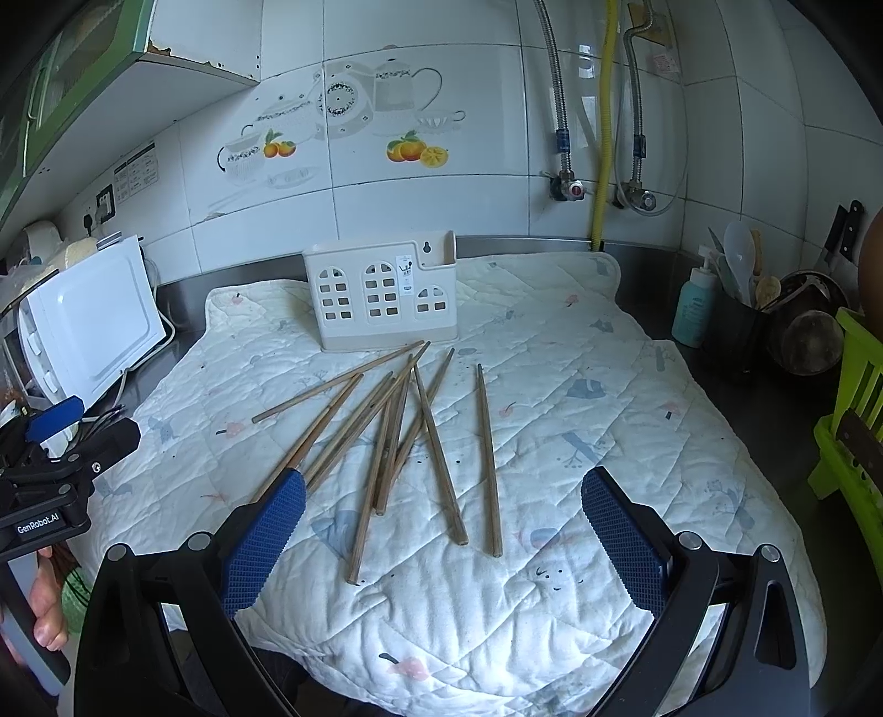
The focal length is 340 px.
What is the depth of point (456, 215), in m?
0.525
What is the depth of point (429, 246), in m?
0.439
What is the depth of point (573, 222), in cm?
52.0
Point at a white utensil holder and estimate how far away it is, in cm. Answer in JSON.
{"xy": [381, 292], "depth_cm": 41.0}
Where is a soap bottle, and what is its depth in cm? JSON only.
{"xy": [697, 294], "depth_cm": 39.5}
